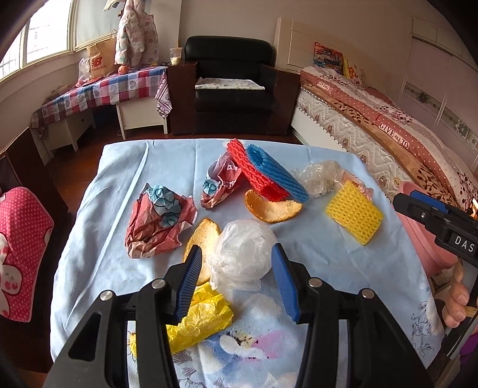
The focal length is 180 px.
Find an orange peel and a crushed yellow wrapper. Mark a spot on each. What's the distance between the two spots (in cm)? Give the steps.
Orange peel: at (270, 207), depth ≈ 23.3 cm
Crushed yellow wrapper: at (199, 324), depth ≈ 11.7 cm
Difference in the image plane ≈ 11.2 cm
Depth difference = 23.3 - 11.7 = 11.6 cm
Total distance = sqrt(difference in the image plane^2 + depth difference^2) = sqrt(11.2^2 + 11.6^2) = 16.1 cm
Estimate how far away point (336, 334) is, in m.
0.045
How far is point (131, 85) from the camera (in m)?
0.888
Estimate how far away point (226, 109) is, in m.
1.142
